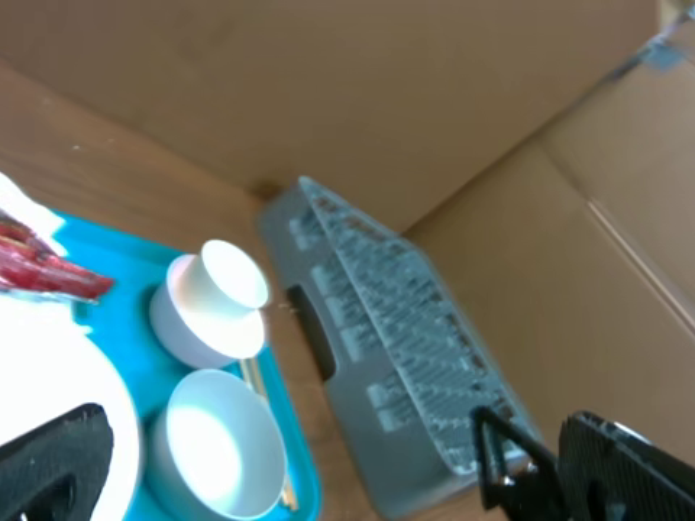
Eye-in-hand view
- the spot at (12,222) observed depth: 32.0 cm
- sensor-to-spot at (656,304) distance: 85.6 cm
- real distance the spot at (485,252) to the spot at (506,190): 14.7 cm
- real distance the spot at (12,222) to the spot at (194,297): 14.6 cm
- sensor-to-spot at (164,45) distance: 56.3 cm
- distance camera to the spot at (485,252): 105.9 cm
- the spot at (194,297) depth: 41.0 cm
